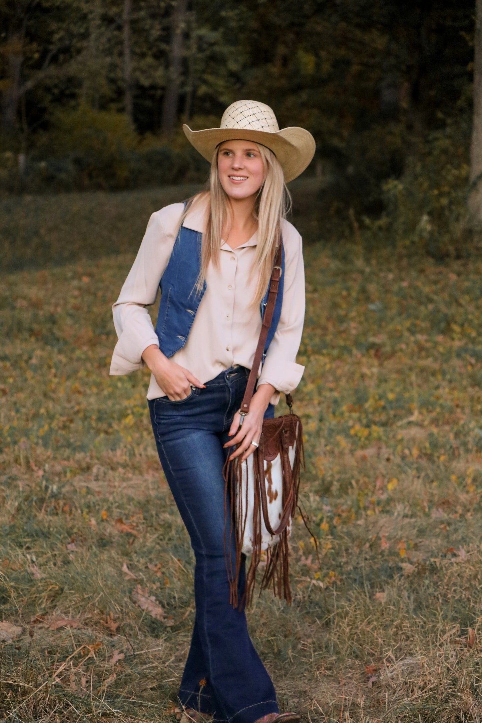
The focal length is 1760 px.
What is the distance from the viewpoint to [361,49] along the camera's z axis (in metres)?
38.6

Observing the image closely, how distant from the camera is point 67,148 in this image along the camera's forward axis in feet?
191

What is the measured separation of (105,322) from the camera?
21.8 m

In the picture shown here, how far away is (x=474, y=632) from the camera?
7374 millimetres

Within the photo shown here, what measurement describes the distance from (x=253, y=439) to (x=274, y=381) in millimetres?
260

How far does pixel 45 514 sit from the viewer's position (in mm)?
10273

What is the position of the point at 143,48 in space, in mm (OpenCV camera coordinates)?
(-2236, -7220, 40501)

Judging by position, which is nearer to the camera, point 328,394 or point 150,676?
point 150,676

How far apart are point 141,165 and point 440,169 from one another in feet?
107

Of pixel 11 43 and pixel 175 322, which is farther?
pixel 11 43

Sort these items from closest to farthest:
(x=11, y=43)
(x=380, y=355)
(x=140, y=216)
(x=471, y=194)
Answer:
(x=380, y=355), (x=471, y=194), (x=11, y=43), (x=140, y=216)

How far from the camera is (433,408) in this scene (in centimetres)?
1479

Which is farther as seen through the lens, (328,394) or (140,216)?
(140,216)

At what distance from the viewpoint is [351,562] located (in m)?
9.10

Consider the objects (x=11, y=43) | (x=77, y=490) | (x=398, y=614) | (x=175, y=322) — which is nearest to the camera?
(x=175, y=322)

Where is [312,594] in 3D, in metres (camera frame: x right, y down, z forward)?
(0.35, 1.12, 8.50)

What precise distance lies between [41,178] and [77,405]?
3876 centimetres

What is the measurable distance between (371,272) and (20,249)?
12042mm

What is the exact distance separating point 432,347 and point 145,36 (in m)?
23.2

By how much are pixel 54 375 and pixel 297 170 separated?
10868 mm

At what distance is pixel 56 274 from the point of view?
28.6m

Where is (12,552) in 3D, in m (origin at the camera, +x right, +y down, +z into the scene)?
(-1.18, 0.98, 9.04)

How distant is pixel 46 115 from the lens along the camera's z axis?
198 feet
